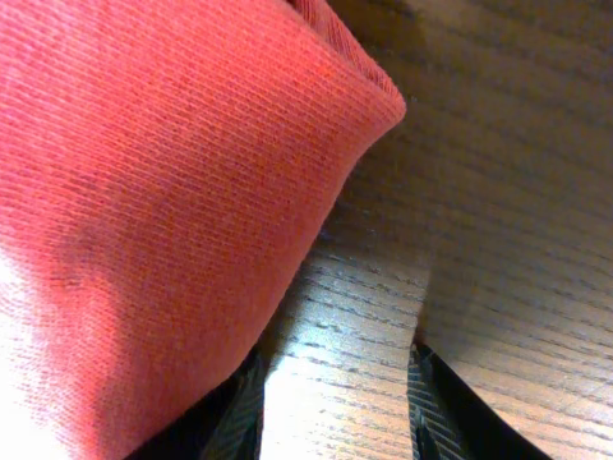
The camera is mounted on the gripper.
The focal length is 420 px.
The shirt at (119, 192) and point (538, 262) are 7.9 cm apart.
From where the picture was taken, the shirt at (119, 192) is about 6.7 cm away.
Point (286, 210) appears at a camera distance of 7.3 cm.
